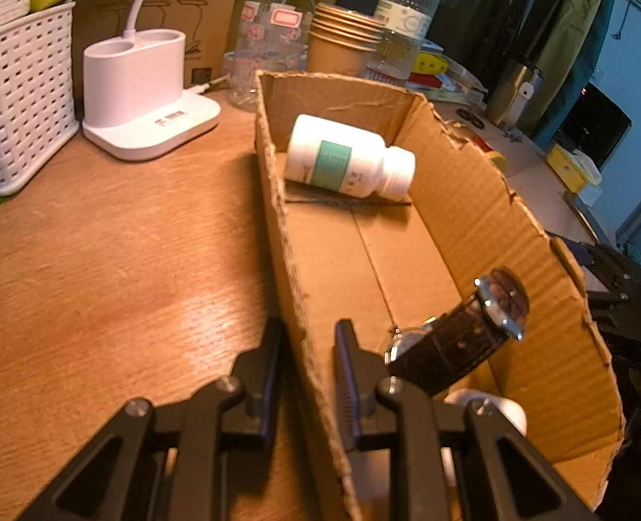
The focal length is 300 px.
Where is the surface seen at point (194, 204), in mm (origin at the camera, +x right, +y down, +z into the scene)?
(-73, -33, 162)

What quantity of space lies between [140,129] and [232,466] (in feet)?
0.70

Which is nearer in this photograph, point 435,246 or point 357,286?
point 357,286

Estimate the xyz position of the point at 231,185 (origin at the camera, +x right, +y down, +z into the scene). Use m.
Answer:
(-0.056, -0.048, 0.180)

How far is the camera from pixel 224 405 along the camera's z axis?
0.226 feet

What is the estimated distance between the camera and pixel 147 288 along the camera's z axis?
0.12m

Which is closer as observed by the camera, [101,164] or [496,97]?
[101,164]

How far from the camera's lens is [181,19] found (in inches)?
7.17

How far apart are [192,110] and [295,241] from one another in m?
0.15

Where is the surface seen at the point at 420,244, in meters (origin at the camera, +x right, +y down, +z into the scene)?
(0.066, -0.010, 0.190)

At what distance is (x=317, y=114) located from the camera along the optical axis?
0.19 meters

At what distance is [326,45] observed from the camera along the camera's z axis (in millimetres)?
228

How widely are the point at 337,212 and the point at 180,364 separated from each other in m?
0.13

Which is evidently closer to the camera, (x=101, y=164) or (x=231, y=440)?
(x=231, y=440)

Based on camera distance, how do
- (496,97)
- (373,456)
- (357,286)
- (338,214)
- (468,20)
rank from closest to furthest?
(373,456), (357,286), (338,214), (496,97), (468,20)

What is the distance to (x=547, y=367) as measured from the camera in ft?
0.36

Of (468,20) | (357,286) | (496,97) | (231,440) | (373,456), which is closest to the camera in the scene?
(231,440)

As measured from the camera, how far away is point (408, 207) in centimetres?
21.0

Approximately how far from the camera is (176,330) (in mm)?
117

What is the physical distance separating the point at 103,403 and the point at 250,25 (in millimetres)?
274

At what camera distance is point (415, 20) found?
22.6 centimetres

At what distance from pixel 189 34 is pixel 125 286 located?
23.7cm

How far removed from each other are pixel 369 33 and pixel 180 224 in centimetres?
23.7
